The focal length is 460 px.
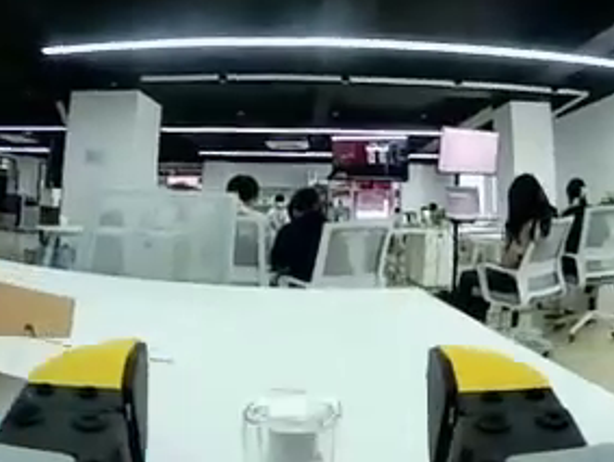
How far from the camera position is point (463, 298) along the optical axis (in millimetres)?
3251

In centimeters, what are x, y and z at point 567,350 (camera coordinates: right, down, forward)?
(196.7, 99.0, 300.6)

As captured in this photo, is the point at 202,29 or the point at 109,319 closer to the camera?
the point at 109,319

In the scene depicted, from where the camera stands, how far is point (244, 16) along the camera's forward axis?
3.404 meters

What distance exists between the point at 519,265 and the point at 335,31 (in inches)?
97.48

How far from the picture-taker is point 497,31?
3657 millimetres

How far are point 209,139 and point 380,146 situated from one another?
1.790 m

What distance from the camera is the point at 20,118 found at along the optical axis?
13.957 ft

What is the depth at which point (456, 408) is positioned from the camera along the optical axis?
8.8cm

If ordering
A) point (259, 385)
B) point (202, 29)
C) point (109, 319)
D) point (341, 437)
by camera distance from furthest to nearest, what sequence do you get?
point (202, 29) > point (109, 319) > point (259, 385) > point (341, 437)

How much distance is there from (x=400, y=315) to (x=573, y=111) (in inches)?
216.99

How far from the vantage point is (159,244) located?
1.220 metres

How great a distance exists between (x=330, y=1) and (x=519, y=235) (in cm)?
221.7

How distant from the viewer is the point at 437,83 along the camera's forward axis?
14.625 ft

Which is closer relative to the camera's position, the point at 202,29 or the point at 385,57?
the point at 202,29

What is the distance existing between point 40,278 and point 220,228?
0.500 m

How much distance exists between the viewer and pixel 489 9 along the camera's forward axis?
3.273 meters

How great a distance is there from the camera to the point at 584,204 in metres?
3.005

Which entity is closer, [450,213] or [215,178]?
[450,213]

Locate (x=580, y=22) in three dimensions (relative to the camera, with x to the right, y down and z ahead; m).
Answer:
(2.615, -1.788, 3.385)

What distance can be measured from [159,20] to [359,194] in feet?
7.293

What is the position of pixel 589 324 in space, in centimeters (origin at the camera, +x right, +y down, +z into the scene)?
(254.5, 96.0, 353.8)

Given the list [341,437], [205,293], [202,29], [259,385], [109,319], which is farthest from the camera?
[202,29]
